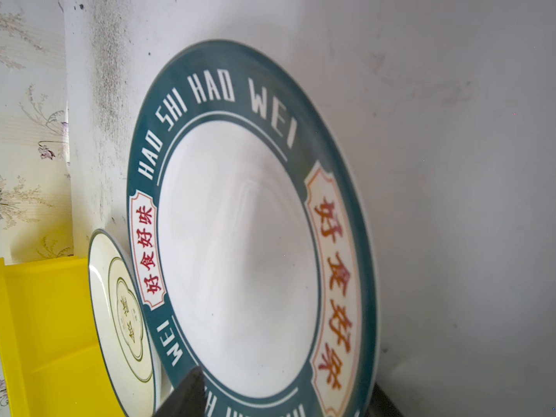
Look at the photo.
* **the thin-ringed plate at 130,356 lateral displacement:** 152 millimeters to the left.
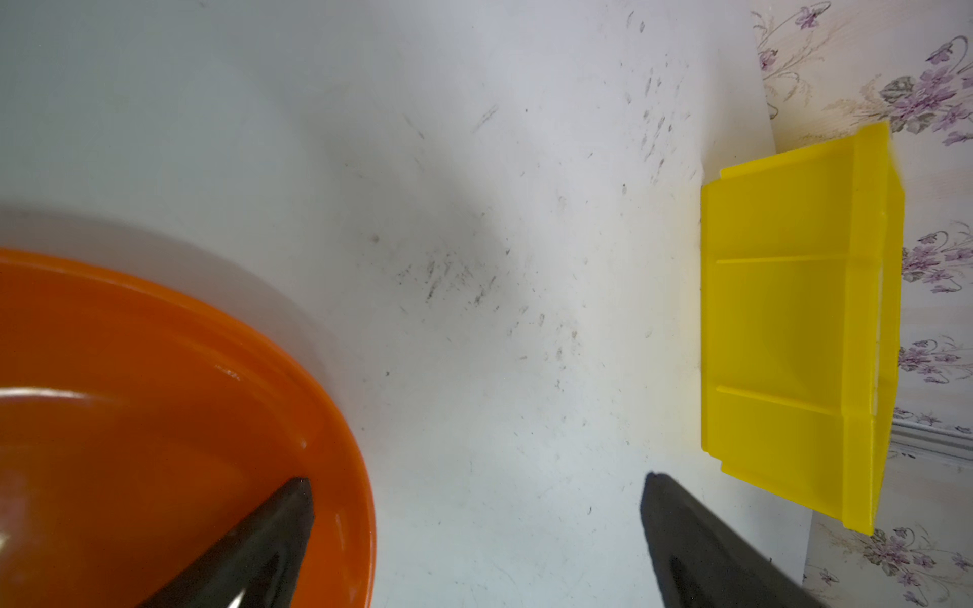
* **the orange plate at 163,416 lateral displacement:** 73 millimeters to the left.
